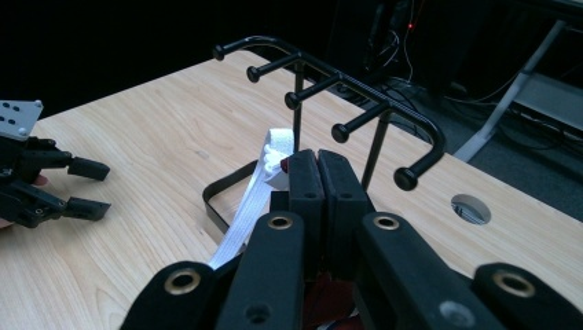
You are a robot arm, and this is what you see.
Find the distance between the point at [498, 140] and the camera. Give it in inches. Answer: 61.8 inches
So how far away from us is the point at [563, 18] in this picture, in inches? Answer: 40.9 inches
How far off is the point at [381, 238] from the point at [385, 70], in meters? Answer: 1.905 meters
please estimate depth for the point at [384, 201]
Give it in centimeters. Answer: 38.5 centimeters
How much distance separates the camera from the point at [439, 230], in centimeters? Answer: 35.9 centimeters
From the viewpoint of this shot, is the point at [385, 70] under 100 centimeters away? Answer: no
